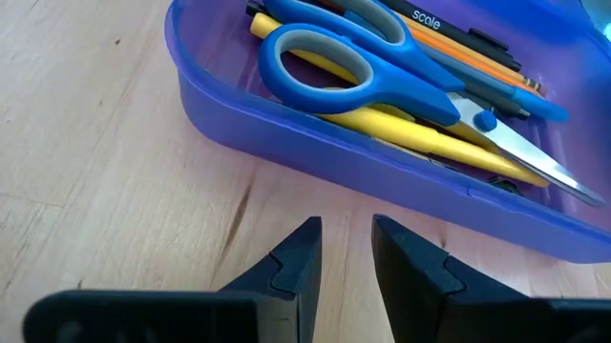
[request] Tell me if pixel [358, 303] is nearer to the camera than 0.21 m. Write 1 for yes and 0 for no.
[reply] 1
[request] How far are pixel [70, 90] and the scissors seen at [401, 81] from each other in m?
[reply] 0.127 m
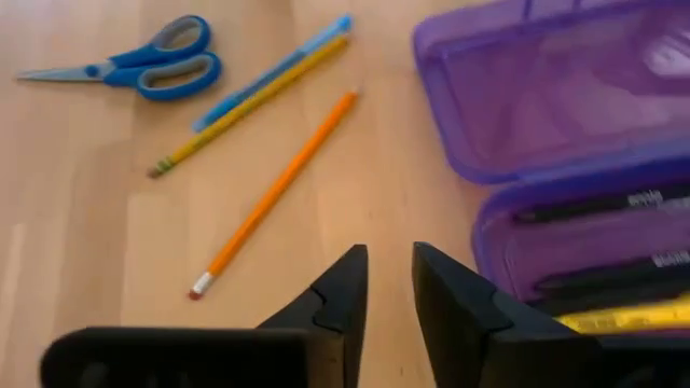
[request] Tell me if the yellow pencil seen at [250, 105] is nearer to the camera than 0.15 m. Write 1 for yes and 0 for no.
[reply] 0
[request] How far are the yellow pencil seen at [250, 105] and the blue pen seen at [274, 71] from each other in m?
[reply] 0.033 m
